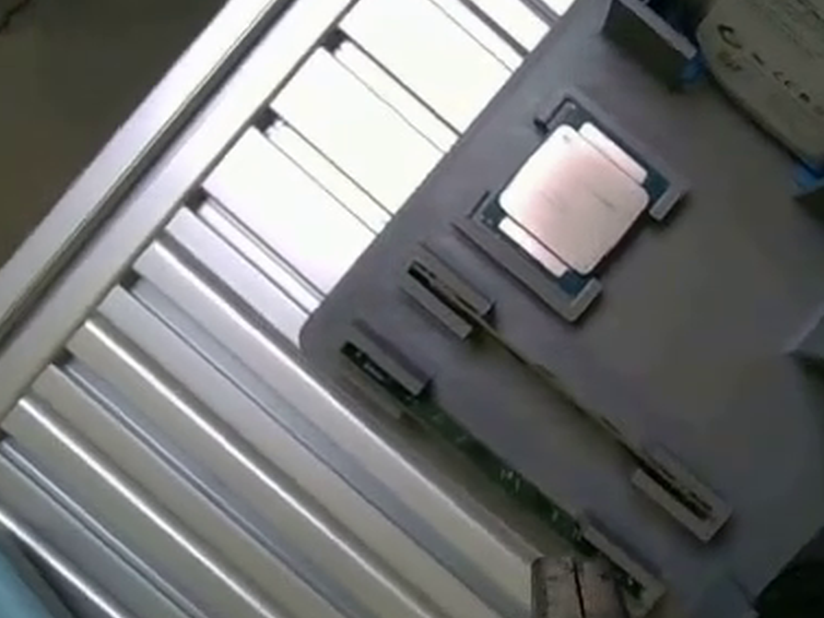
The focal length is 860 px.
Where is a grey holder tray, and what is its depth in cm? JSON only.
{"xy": [643, 394], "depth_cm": 31.8}
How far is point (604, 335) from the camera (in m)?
0.317
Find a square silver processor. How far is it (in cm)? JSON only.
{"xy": [571, 197], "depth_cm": 30.2}
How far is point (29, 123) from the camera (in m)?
1.186
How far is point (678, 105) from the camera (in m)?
0.314
